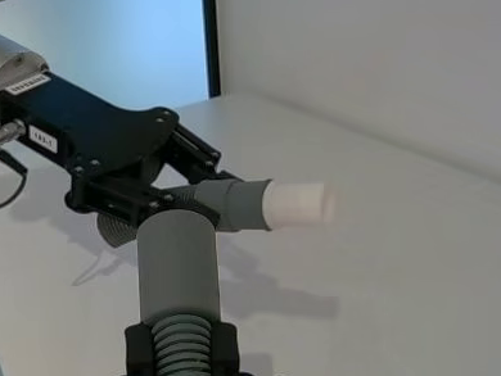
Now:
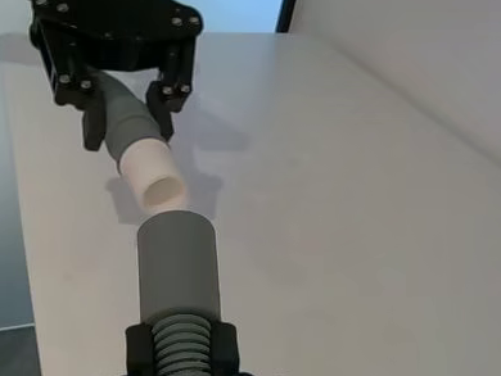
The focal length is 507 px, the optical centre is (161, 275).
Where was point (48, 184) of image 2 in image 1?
[18, 304]
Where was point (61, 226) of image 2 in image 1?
[38, 344]
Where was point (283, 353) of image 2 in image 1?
out of view
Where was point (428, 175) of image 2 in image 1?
[385, 193]
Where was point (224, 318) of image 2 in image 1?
out of view
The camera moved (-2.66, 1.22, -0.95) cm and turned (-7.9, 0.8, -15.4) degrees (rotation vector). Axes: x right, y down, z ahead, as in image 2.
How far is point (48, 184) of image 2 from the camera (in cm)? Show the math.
In image 1: (18, 304)
Lens distortion: small
Without the rotation = (18, 304) rotated by (7.9, -0.8, 15.4) degrees = (16, 194)
Shift in x = 16 - 48 = -32 px
Pixels from centre = 16 - 161 = -145 px
Depth = (focal length * move right - pixels from centre * move ahead) / shift = (507 * (-2.66) - (-145) * (-0.95)) / (-32) = (-1348.62 - 137.75) / (-32) = -1486.37 / (-32) = 46.4 cm
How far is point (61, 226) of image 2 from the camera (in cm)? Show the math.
In image 1: (38, 344)
Lens distortion: small
Without the rotation = (38, 344) rotated by (7.9, -0.8, 15.4) degrees = (27, 239)
Shift in x = 27 - 61 = -34 px
Pixels from centre = 27 - 161 = -134 px
Depth = (focal length * move right - pixels from centre * move ahead) / shift = (507 * (-2.66) - (-134) * (-0.95)) / (-34) = (-1348.62 - 127.3) / (-34) = -1475.92 / (-34) = 43.4 cm
